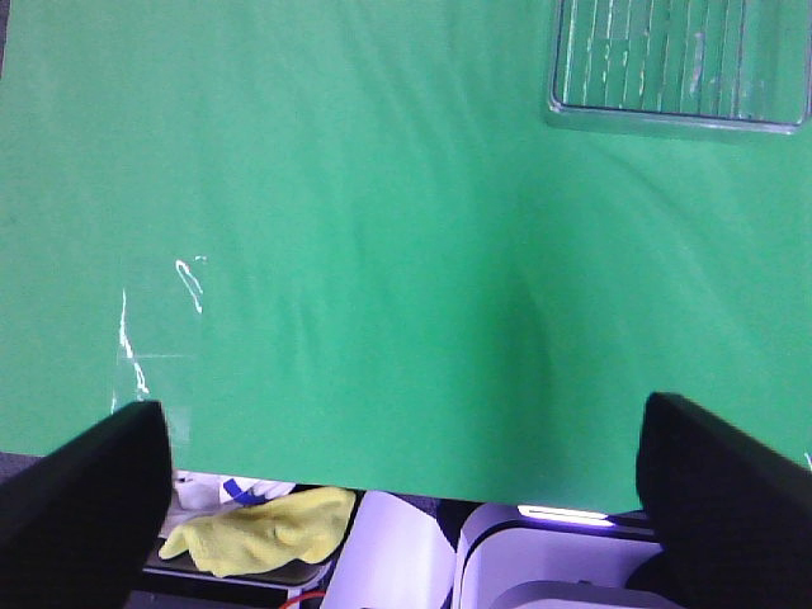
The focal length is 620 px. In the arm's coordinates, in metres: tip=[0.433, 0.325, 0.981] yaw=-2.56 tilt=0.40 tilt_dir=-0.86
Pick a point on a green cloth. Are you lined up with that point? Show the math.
Green cloth: at (454, 286)
Where the gripper would land: (416, 345)
Error right in the image ≈ 0.022 m
Error up in the image ≈ 0.036 m
Image right, in the arm's axes = (cos(yaw), sin(yaw)) = (cos(-2.56), sin(-2.56)) = (-0.836, -0.549)
Image up, in the arm's axes = (-sin(yaw), cos(yaw)) = (0.549, -0.836)
Move = error right × image right + error up × image up = 0.022 × (-0.836, -0.549) + 0.036 × (0.549, -0.836) = (0.001, -0.042) m
New position = tip + move = (0.433, 0.325) + (0.001, -0.042) = (0.434, 0.283) m
Distance to move = √(0.001² + (-0.042)²) = 0.042 m
Lined up (within 0.02 m)? 0.042 ≥ 0.02, so no
